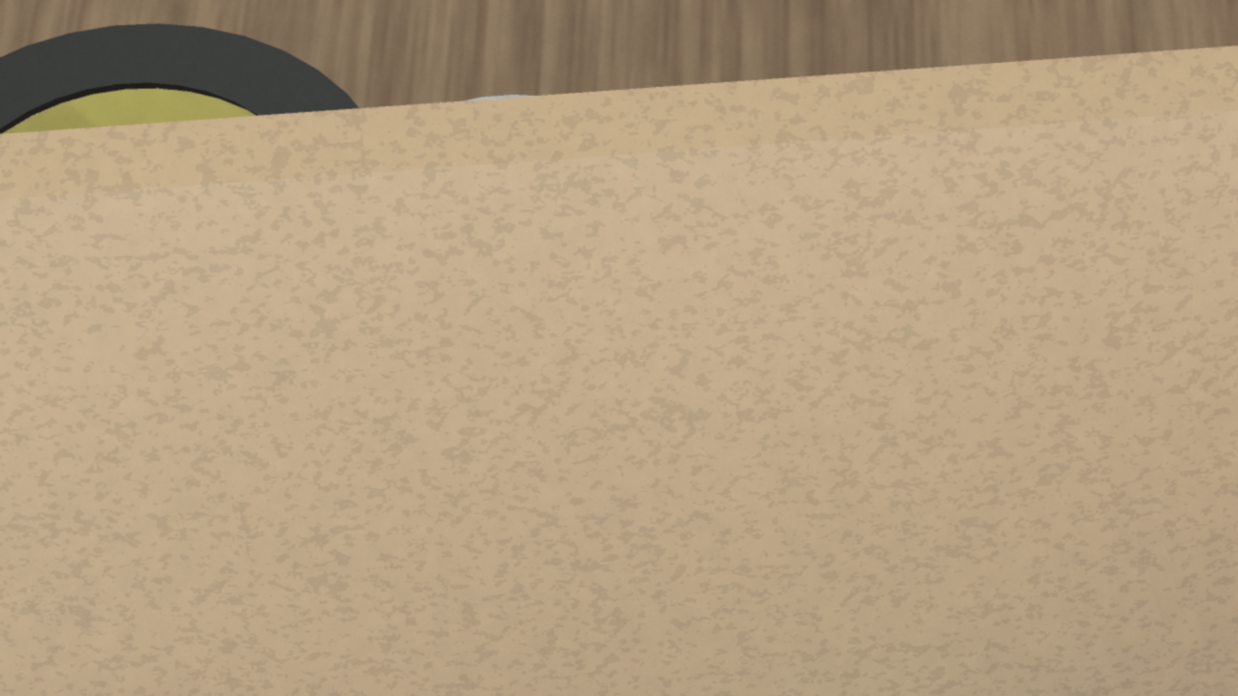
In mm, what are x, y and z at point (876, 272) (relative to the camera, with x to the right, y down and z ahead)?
(39, -11, 539)

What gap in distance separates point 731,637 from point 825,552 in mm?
27

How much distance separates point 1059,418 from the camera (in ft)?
1.87

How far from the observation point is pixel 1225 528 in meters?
0.60

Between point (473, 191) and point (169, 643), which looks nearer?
point (473, 191)

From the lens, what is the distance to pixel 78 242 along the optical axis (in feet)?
1.71

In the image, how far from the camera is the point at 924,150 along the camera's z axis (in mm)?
519

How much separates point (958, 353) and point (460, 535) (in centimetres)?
8.7

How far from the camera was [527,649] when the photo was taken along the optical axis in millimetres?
607

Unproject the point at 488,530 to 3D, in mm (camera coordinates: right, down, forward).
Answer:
(-21, 29, 581)

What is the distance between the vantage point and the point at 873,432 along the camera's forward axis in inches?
22.40

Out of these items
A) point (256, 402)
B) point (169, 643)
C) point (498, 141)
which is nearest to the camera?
point (498, 141)

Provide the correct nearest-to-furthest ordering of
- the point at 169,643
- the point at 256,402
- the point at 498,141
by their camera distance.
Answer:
the point at 498,141
the point at 256,402
the point at 169,643

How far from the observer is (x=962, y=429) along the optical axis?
1.871 feet

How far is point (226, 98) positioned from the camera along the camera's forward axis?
0.76m

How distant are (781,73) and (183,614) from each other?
28.3cm

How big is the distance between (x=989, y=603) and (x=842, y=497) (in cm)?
4.2

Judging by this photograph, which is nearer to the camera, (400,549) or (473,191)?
(473,191)

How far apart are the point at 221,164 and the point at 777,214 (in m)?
0.08

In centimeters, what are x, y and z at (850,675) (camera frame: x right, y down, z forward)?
(4.0, 5.7, 62.1)

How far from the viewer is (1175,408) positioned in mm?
570

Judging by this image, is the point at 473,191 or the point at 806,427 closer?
the point at 473,191

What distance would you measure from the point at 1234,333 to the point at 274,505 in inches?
6.03
